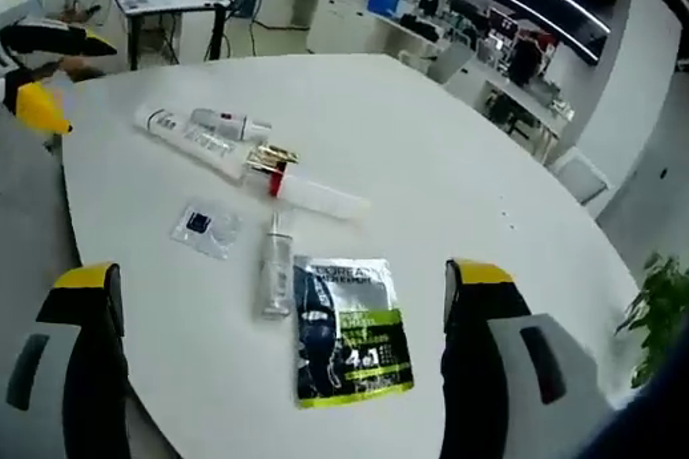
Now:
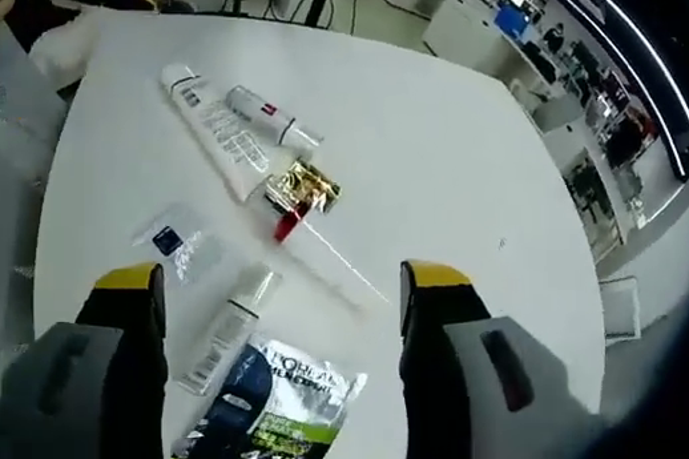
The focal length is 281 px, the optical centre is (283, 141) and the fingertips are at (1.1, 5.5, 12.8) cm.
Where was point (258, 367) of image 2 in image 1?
[313, 282]
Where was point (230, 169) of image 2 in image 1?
[219, 162]
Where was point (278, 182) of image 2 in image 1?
[257, 156]
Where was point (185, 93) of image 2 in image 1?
[161, 122]
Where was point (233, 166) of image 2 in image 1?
[220, 159]
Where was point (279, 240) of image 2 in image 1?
[274, 194]
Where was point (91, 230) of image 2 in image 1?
[131, 241]
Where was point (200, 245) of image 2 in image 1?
[220, 219]
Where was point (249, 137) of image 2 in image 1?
[220, 138]
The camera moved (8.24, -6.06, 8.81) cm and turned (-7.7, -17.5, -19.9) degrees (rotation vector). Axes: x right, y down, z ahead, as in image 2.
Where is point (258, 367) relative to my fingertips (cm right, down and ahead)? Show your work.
In image 1: (313, 282)
Lens distortion: too large to triangulate
Depth: about 16.9 cm
Right of the camera: about -2.0 cm
Down from the camera: about 18.0 cm
Offset = (right, down, depth) - fingertips = (-2.0, 18.0, 16.9) - (1.1, 5.5, 12.8) = (-3.1, 12.5, 4.1) cm
Between the fingers? no
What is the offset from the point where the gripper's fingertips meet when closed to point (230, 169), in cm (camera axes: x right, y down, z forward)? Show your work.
In image 1: (219, 162)
Lens distortion: small
Without the rotation = (219, 162) rotated by (7.7, 17.5, 19.9) degrees = (308, 117)
Disparity in x = 308 - 230 = 78 px
Pixels from centre = 308 - 283 = 25 px
Depth = (focal length * move right - pixels from centre * move ahead) / disparity = (281 * 8.24 - 25 * 8.81) / 78 = (2315.44 - 220.25) / 78 = 2095.19 / 78 = 26.9 cm
Right of the camera = (x - centre x) * depth / focal length = (230 - 283) * 26.9 / 281 = -5.1 cm
Down from the camera = (y - centre y) * depth / focal length = (169 - 141) * 26.9 / 281 = 2.7 cm
Offset = (right, down, depth) - fingertips = (-5.1, 2.7, 26.9) - (1.1, 5.5, 12.8) = (-6.2, -2.8, 14.1) cm
Between the fingers? no
